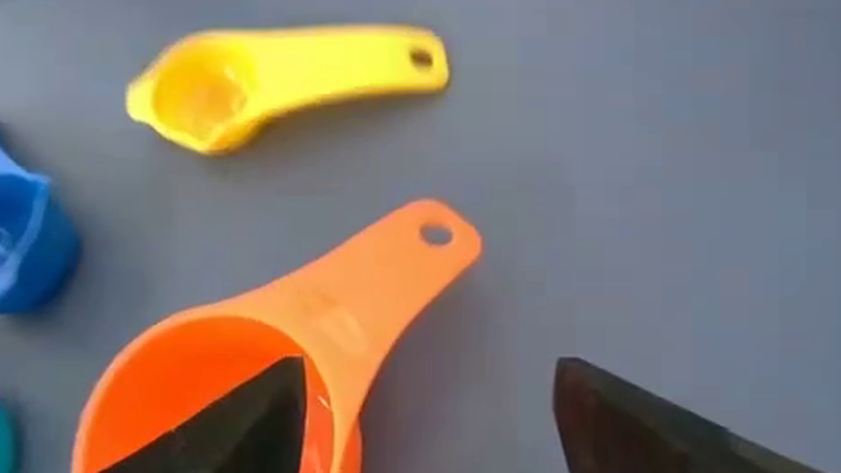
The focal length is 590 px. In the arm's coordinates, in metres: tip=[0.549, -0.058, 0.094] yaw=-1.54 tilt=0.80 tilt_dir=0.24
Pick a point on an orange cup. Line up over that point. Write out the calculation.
Orange cup: pixel (194, 378)
Spot straight below the gripper: (467, 446)
Error right in the image ≈ -0.074 m
Error up in the image ≈ 0.016 m
Image right, in the arm's axes = (cos(yaw), sin(yaw)) = (cos(-1.54), sin(-1.54)) = (0.031, -1.000)
Image up, in the arm's axes = (-sin(yaw), cos(yaw)) = (1.000, 0.031)
Move = error right · image right + error up · image up = -0.074 · (0.031, -1.000) + 0.016 · (1.000, 0.031) = (0.014, 0.074) m
Goal = tip + move = (0.549, -0.058) + (0.014, 0.074) = (0.563, 0.016) m
Distance to move = √(0.014² + 0.074²) = 0.075 m
Lined up before moving (within 0.02 m)? 0.075 ≥ 0.02, so no
